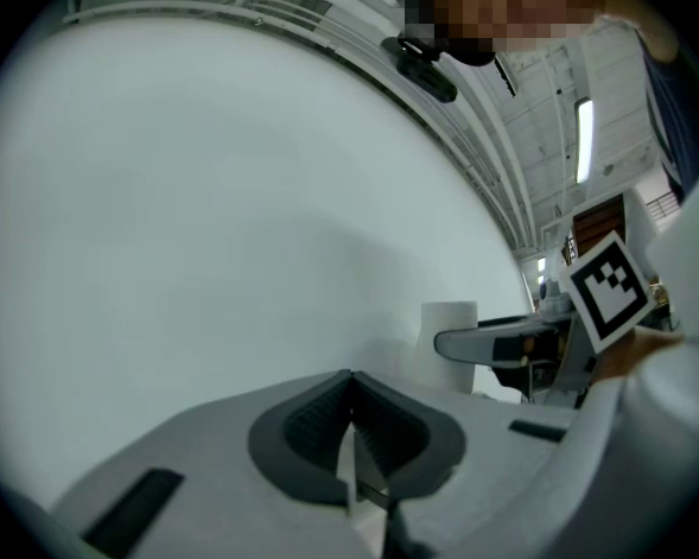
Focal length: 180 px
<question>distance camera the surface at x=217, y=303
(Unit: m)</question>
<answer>Around 0.15m</answer>
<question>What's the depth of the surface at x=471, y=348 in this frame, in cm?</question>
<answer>Around 12cm</answer>
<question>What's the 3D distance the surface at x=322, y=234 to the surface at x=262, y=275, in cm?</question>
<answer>Around 10cm</answer>
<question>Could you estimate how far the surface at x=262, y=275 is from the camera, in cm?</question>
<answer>Around 19cm</answer>
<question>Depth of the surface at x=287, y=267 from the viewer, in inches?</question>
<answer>Around 8in</answer>
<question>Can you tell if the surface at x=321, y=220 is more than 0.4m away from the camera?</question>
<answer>No</answer>
